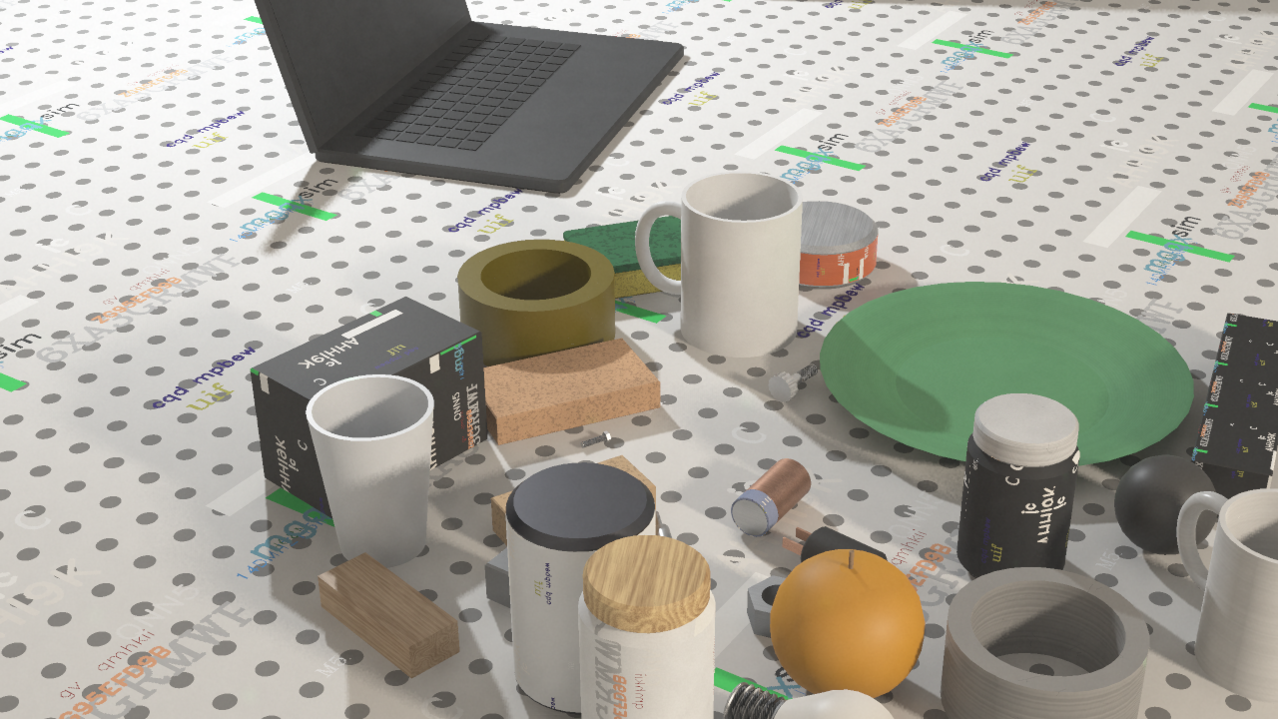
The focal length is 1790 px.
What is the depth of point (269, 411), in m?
1.066
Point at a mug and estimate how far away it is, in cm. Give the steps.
Pixel: (733, 262)
Endpoints: (713, 354), (720, 173)
Apparent size = √((720 − 713)² + (354 − 173)²) = 181 px
Physical size ≈ 12.6 cm
Distance from the camera = focal length × physical size / apparent size = 1790 × 12.6 / 181 = 124.6 cm
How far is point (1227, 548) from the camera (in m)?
0.899
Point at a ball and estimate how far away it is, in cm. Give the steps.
Pixel: (1160, 502)
Endpoints: (1134, 543), (1183, 458)
Apparent size = √((1183 − 1134)² + (543 − 458)²) = 98 px
Physical size ≈ 5.5 cm
Distance from the camera = focal length × physical size / apparent size = 1790 × 5.5 / 98 = 100.5 cm
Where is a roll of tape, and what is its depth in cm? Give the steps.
Pixel: (1048, 628)
Endpoints: (946, 643), (1149, 643)
Apparent size = 1149 − 946 = 203 px
Physical size ≈ 10.0 cm
Distance from the camera = focal length × physical size / apparent size = 1790 × 10.0 / 203 = 88.2 cm
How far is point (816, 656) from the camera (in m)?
0.885
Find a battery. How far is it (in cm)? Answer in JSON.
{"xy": [771, 497], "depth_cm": 103.9}
